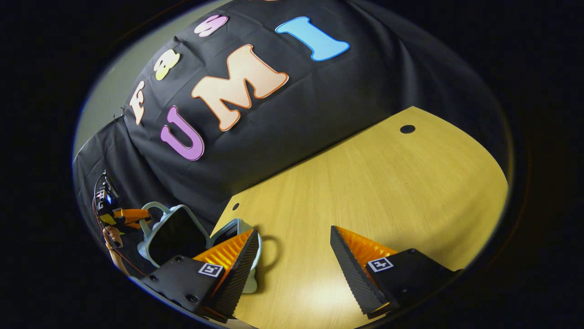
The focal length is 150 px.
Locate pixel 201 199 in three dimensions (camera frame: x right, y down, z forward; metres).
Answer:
(-0.585, 0.249, 0.793)

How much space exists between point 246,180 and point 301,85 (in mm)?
548

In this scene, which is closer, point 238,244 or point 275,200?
point 238,244

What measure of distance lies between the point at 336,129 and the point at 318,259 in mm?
497

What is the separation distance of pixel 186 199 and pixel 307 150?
2.888 feet

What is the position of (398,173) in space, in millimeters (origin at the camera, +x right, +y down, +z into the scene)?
(265, 24, 293)

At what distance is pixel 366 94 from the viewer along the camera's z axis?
45.4 centimetres

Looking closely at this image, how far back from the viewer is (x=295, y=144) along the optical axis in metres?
0.58

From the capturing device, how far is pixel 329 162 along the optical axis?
20.06 inches

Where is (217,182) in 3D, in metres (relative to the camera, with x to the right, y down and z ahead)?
(-0.402, 0.105, 0.709)

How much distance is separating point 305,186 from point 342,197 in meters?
0.16

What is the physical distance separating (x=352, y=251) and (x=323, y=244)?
224 mm

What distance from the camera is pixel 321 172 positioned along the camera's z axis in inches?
19.30

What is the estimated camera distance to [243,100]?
50.5 centimetres

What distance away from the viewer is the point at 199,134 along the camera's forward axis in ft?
1.88

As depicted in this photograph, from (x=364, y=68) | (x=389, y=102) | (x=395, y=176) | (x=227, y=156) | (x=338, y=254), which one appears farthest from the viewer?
(x=227, y=156)

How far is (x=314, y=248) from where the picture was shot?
279mm

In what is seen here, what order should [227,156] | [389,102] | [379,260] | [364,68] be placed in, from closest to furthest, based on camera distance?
[379,260]
[364,68]
[389,102]
[227,156]

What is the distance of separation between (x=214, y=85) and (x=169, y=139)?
41.8 centimetres

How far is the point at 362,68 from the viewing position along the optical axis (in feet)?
1.31

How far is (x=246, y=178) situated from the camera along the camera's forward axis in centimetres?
69.4

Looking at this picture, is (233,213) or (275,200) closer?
(275,200)

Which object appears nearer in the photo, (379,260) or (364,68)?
(379,260)
